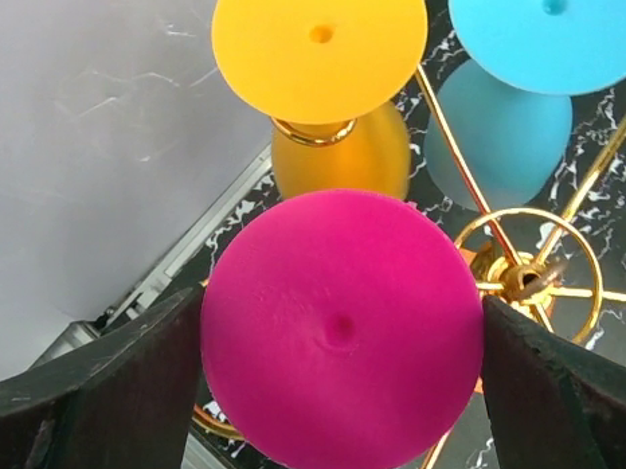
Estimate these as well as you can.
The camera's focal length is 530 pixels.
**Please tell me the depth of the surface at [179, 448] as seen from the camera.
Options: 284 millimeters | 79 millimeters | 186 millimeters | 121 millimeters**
121 millimeters

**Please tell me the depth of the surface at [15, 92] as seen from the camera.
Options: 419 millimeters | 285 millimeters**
285 millimeters

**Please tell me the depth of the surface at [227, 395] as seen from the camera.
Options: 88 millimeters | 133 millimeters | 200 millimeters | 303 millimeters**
133 millimeters

